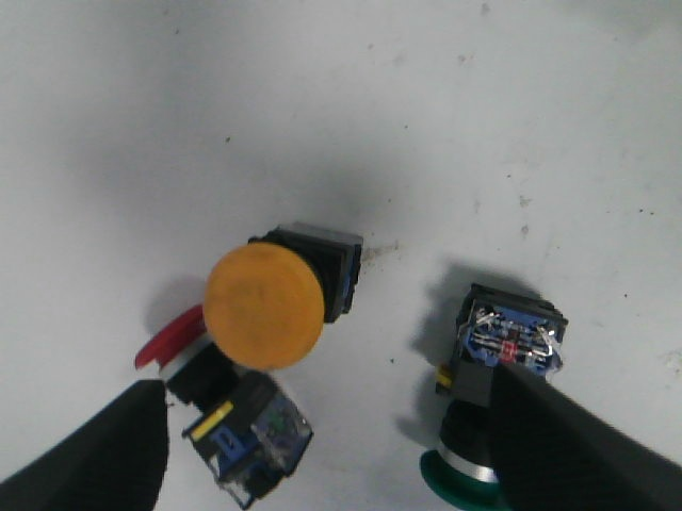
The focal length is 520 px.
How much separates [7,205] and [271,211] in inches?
5.50

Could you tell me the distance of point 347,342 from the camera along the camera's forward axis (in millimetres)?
241

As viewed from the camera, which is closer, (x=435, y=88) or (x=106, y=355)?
(x=435, y=88)

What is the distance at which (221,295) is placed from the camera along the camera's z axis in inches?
6.68

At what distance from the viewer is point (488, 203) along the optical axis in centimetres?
21.7

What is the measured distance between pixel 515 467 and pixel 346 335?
150mm

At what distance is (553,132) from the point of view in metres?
0.207

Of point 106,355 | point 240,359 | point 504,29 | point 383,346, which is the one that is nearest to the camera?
point 240,359

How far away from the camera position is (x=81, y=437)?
0.079 meters

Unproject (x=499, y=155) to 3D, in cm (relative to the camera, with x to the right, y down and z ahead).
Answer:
(6.4, -3.1, 21.3)

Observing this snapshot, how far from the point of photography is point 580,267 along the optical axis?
214 mm

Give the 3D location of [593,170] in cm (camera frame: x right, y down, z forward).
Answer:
(9.9, -2.4, 20.7)

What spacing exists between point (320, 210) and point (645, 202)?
13.1 cm

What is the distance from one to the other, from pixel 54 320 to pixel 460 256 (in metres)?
0.207

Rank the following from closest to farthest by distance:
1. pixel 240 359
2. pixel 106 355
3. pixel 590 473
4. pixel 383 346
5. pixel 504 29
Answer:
1. pixel 590 473
2. pixel 240 359
3. pixel 504 29
4. pixel 383 346
5. pixel 106 355

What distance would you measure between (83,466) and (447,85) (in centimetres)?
18.6

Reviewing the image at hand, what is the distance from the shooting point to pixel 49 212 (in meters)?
0.262

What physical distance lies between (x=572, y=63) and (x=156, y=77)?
6.99 inches

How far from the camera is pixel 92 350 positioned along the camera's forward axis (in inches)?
10.60

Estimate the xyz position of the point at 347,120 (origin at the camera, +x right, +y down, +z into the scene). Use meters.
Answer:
(0.003, -0.048, 0.224)

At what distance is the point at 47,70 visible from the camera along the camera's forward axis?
251mm

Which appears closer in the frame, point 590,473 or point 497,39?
point 590,473

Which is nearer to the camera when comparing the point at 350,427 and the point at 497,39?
the point at 497,39
